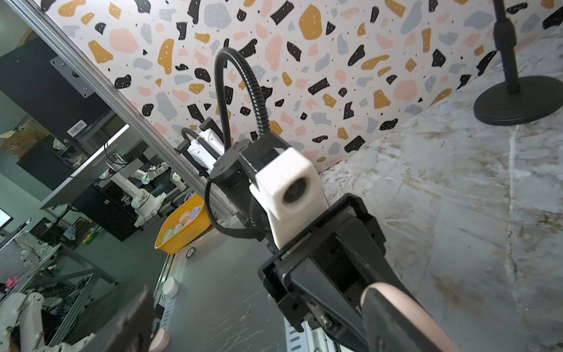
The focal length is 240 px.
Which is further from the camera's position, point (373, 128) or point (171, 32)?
point (373, 128)

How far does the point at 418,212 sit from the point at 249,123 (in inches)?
17.03

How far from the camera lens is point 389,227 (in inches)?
17.79

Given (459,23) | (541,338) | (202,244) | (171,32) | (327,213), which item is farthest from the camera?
(202,244)

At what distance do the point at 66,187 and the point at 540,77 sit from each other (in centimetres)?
116.2

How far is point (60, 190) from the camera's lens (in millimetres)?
674

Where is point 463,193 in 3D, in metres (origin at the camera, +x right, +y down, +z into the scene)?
(0.290, 0.025, 0.421)

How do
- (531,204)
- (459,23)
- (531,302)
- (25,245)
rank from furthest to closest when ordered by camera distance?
(25,245) > (459,23) > (531,204) > (531,302)

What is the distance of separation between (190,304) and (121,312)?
610mm

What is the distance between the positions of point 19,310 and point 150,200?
23.36 inches

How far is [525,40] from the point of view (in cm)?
61.8

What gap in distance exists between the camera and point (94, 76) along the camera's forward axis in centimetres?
52.9

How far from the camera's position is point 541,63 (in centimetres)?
51.1

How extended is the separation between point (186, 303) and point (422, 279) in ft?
1.75

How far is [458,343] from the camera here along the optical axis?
1.014 feet

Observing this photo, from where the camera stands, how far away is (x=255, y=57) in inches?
22.73

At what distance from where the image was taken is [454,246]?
1.241 ft

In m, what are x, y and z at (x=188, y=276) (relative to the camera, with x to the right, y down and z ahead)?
(-0.273, 0.271, 0.690)

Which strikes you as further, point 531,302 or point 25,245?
point 25,245

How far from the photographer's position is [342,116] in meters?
0.67

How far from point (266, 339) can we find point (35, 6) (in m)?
0.80

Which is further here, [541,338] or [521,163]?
[521,163]

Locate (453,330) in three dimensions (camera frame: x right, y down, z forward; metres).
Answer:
(0.203, 0.171, 0.319)
